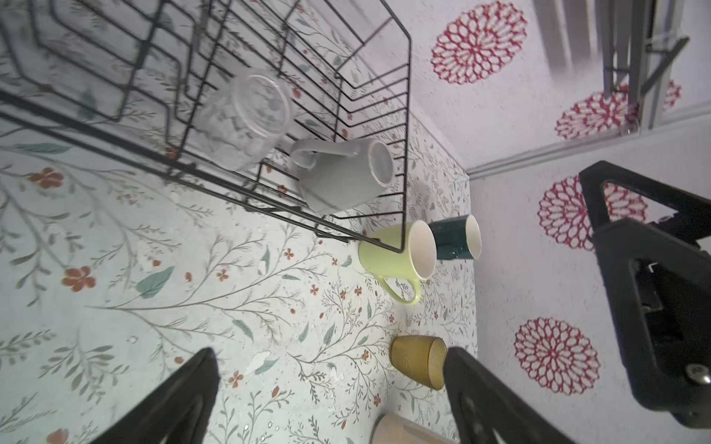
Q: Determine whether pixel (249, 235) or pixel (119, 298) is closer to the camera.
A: Pixel (119, 298).
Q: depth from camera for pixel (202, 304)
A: 25.2 centimeters.
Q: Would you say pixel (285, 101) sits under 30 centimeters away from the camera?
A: Yes.
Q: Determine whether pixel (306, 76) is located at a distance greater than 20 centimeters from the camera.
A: Yes.
